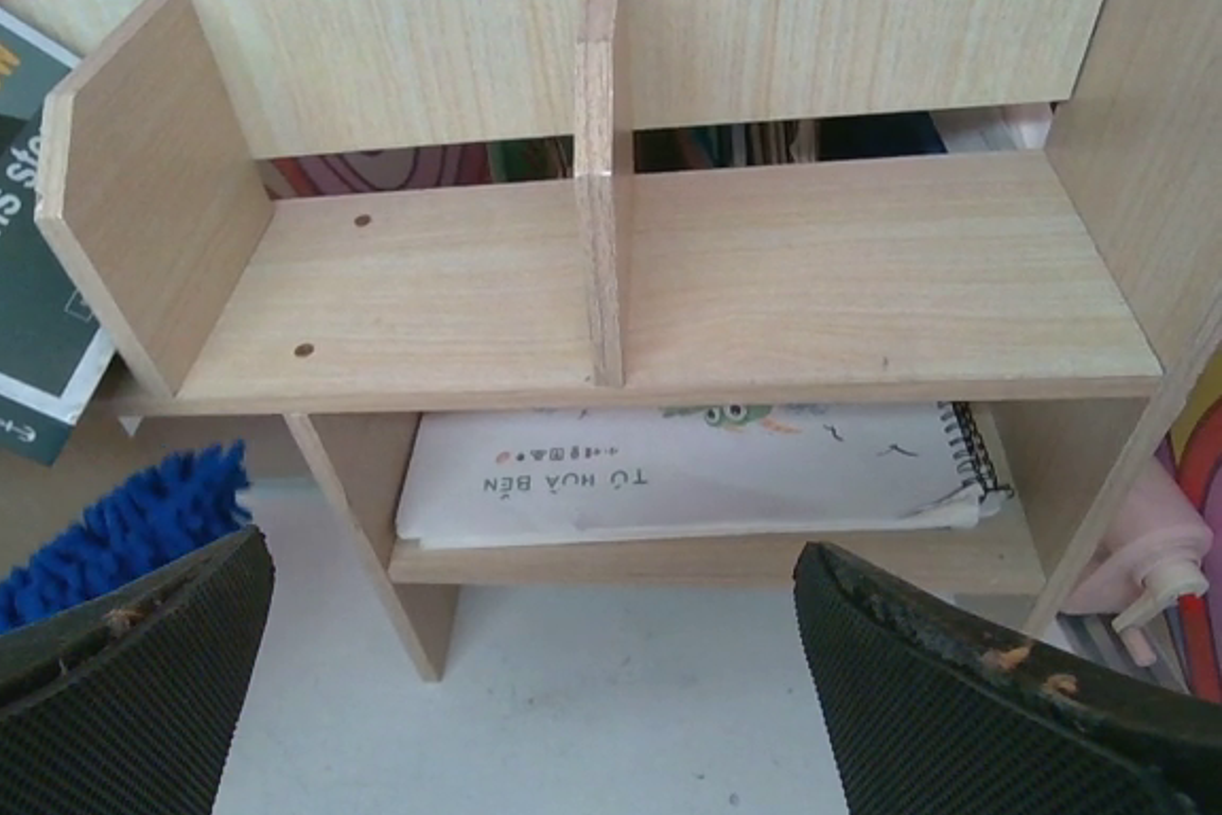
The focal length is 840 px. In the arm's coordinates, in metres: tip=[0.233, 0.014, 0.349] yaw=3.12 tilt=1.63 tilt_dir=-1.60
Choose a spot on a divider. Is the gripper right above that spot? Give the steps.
Divider: at (153, 209)
Where the gripper would land: (588, 775)
Offset right in the picture ≈ -0.158 m
Offset up in the picture ≈ 0.206 m
Picture right, in the arm's axes = (cos(yaw), sin(yaw)) = (cos(3.12), sin(3.12)) = (-1.000, 0.022)
Picture up, in the arm's axes = (-sin(yaw), cos(yaw)) = (-0.022, -1.000)
Move = offset right · picture right + offset up · picture up = -0.158 · (-1.000, 0.022) + 0.206 · (-0.022, -1.000) = (0.153, -0.209) m
Target = tip + move = (0.233, 0.014) + (0.153, -0.209) = (0.386, -0.195) m
Length of the move = √(0.153² + (-0.209)²) = 0.259 m
Lined up (within 0.02 m)? 0.259 ≥ 0.02, so no
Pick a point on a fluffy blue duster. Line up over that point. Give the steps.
Fluffy blue duster: at (177, 506)
Where the gripper would land: (588, 775)
Offset right in the picture ≈ -0.205 m
Offset up in the picture ≈ 0.173 m
Picture right, in the arm's axes = (cos(yaw), sin(yaw)) = (cos(3.12), sin(3.12)) = (-1.000, 0.022)
Picture up, in the arm's axes = (-sin(yaw), cos(yaw)) = (-0.022, -1.000)
Move = offset right · picture right + offset up · picture up = -0.205 · (-1.000, 0.022) + 0.173 · (-0.022, -1.000) = (0.201, -0.178) m
Target = tip + move = (0.233, 0.014) + (0.201, -0.178) = (0.434, -0.164) m
Length of the move = √(0.201² + (-0.178)²) = 0.268 m
Lined up already (within 0.02 m)? 0.268 ≥ 0.02, so no
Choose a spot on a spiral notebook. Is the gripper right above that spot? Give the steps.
Spiral notebook: at (720, 470)
Where the gripper would land: (588, 775)
Offset right in the picture ≈ 0.062 m
Offset up in the picture ≈ 0.191 m
Picture right, in the arm's axes = (cos(yaw), sin(yaw)) = (cos(3.12), sin(3.12)) = (-1.000, 0.022)
Picture up, in the arm's axes = (-sin(yaw), cos(yaw)) = (-0.022, -1.000)
Move = offset right · picture right + offset up · picture up = 0.062 · (-1.000, 0.022) + 0.191 · (-0.022, -1.000) = (-0.066, -0.190) m
Target = tip + move = (0.233, 0.014) + (-0.066, -0.190) = (0.167, -0.176) m
Length of the move = √((-0.066)² + (-0.190)²) = 0.201 m
Lined up (within 0.02 m)? 0.201 ≥ 0.02, so no
